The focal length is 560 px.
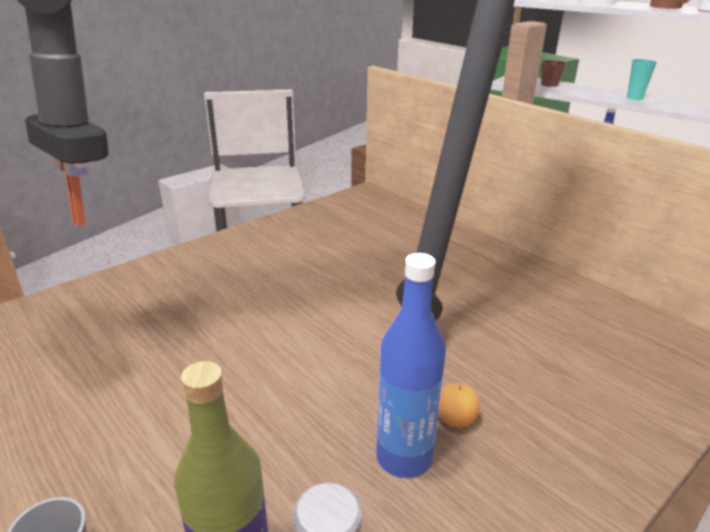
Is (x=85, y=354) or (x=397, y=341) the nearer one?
(x=397, y=341)

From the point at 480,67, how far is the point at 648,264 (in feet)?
1.827

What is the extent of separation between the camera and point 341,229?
131.0cm

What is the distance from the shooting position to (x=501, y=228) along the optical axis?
1.264m

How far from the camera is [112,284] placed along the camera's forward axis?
3.615 feet

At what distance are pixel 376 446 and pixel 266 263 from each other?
542 millimetres

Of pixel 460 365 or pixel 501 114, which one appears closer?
pixel 460 365

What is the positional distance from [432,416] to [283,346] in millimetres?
345

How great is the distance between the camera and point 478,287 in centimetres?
110.6

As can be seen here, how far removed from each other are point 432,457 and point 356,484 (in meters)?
0.103

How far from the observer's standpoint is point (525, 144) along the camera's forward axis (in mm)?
1147

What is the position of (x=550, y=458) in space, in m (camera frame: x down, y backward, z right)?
(0.256, -0.751, 0.261)

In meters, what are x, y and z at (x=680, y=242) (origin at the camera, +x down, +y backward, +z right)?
(-0.041, -0.978, 0.564)

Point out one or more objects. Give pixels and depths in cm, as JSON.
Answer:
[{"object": "bottle", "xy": [411, 378], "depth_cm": 63.4}]

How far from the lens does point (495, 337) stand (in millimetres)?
971

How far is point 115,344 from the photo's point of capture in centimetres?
94.5

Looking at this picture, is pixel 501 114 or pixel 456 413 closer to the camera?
pixel 456 413

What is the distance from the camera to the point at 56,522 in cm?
61.2
